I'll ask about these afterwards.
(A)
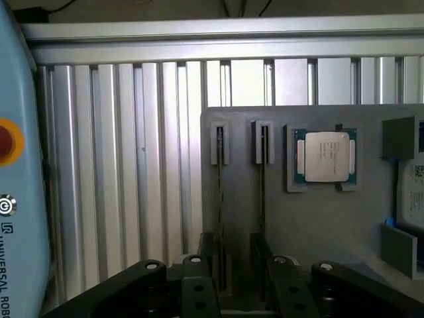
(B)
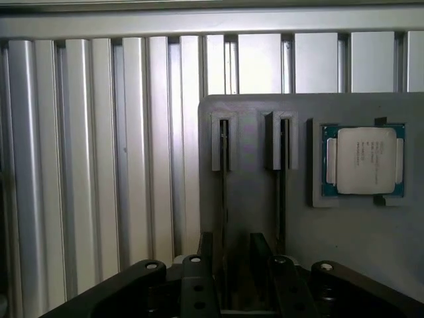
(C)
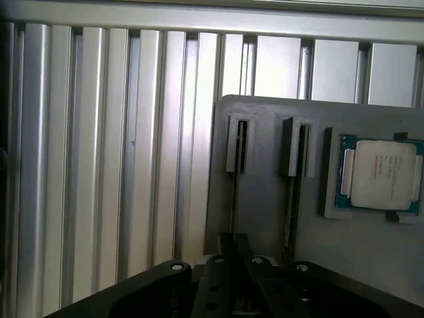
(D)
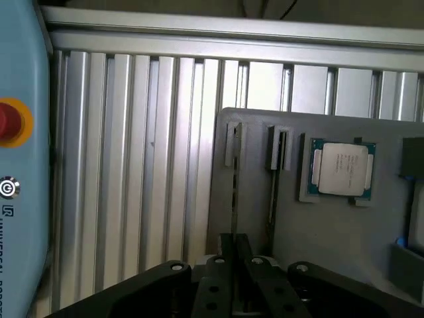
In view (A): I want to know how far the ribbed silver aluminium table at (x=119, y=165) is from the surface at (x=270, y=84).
6.3in
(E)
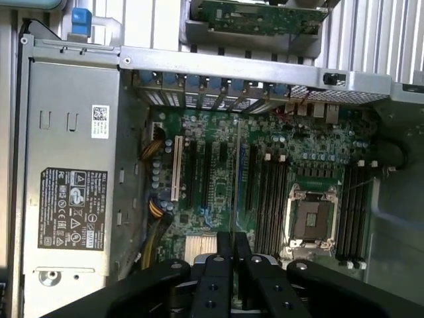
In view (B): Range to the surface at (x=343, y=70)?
7.3in
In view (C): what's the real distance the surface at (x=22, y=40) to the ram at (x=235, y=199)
7.5in
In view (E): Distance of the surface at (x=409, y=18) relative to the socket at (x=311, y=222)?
13.7in
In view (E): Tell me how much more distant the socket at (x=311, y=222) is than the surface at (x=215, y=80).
5.5in
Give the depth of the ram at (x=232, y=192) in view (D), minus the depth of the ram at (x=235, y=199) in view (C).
2.4in
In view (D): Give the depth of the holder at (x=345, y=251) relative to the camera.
8.9in
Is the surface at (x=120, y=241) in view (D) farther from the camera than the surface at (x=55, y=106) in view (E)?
Yes
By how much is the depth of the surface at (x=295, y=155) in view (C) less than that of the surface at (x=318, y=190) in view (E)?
8.8in
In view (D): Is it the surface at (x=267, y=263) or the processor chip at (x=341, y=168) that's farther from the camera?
The processor chip at (x=341, y=168)
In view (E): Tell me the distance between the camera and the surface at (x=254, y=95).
10.0in
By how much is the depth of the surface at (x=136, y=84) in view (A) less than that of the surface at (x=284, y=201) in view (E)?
4.8in
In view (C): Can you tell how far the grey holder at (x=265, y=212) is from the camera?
6.8in
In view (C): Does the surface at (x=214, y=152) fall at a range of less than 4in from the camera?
No
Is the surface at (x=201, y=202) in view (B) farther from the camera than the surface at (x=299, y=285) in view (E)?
Yes
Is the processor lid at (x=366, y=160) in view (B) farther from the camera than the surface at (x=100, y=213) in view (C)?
No
